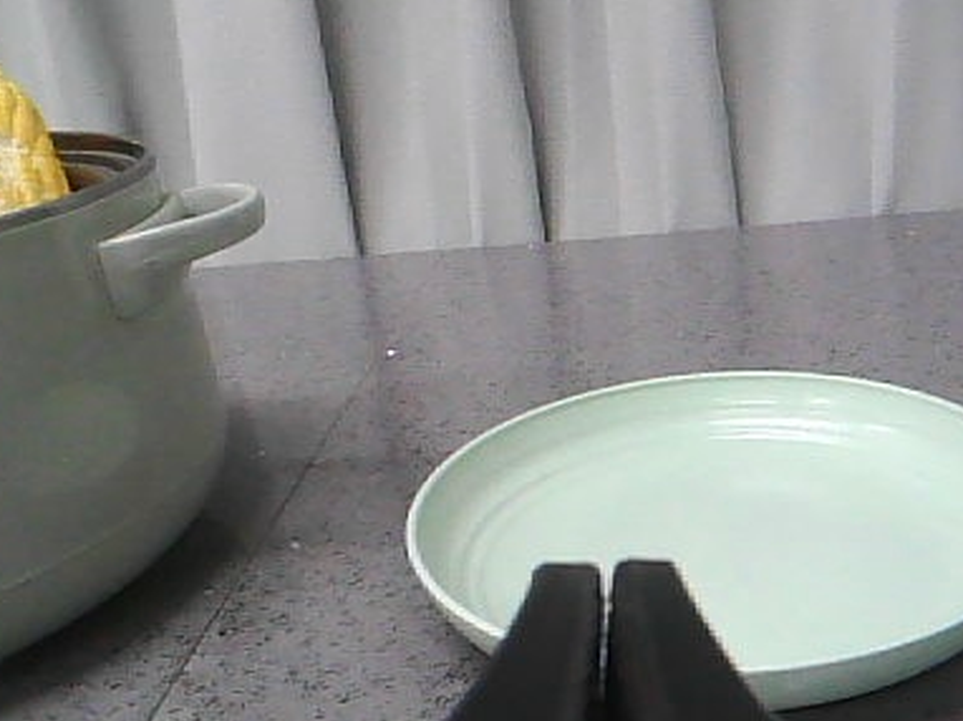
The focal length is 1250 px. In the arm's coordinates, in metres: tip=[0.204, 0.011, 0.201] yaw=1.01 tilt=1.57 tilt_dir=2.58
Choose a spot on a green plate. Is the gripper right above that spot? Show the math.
Green plate: at (749, 507)
Spot straight below the gripper: below the image
Offset right in the image ≈ 0.043 m
Offset up in the image ≈ 0.272 m
Image right, in the arm's axes = (cos(yaw), sin(yaw)) = (cos(1.01), sin(1.01)) = (0.532, 0.847)
Image up, in the arm's axes = (-sin(yaw), cos(yaw)) = (-0.847, 0.532)
Move = offset right × image right + offset up × image up = 0.043 × (0.532, 0.847) + 0.272 × (-0.847, 0.532) = (-0.208, 0.181) m
Goal = tip + move = (0.204, 0.011) + (-0.208, 0.181) = (-0.004, 0.192) m
Length of the move = √((-0.208)² + 0.181²) = 0.276 m
Lined up (within 0.02 m)? 0.276 ≥ 0.02, so no
